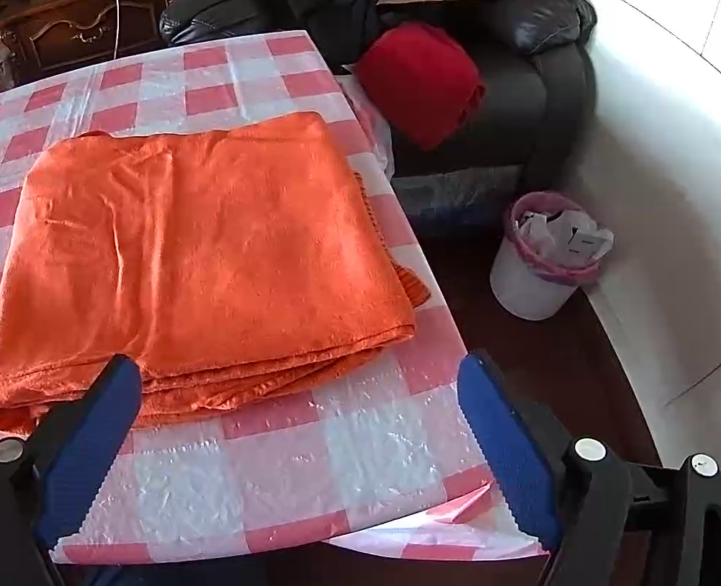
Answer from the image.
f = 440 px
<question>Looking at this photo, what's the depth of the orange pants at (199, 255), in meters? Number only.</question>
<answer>0.284</answer>
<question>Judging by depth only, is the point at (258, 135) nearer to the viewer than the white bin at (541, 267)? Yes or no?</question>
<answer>yes</answer>
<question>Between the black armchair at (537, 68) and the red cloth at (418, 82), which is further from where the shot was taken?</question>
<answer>black armchair</answer>
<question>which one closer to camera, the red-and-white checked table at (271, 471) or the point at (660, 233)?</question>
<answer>red-and-white checked table at (271, 471)</answer>
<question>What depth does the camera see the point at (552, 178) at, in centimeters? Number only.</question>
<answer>99.3</answer>
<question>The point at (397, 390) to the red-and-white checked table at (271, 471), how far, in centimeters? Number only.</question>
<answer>9.2</answer>
